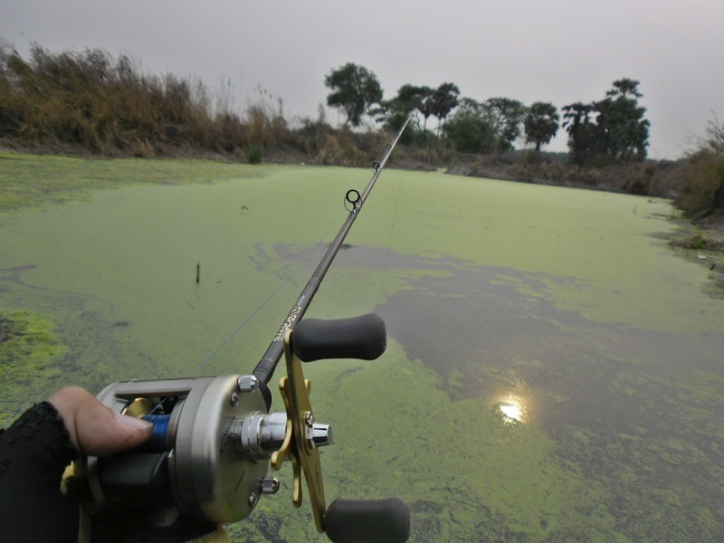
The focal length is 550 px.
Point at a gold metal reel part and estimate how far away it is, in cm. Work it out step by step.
Pixel: (299, 436)
Opposite edges: (288, 329), (317, 530)
Size in pixels = √((317 - 288)² + (530 - 329)²) = 203 px
Physical size ≈ 8.5 cm
Distance = focal length · physical size / size in pixels = 550 · 8.5 / 203 = 23.0 cm
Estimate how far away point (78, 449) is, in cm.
20.3
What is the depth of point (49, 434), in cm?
19.2
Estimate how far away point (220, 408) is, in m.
0.222
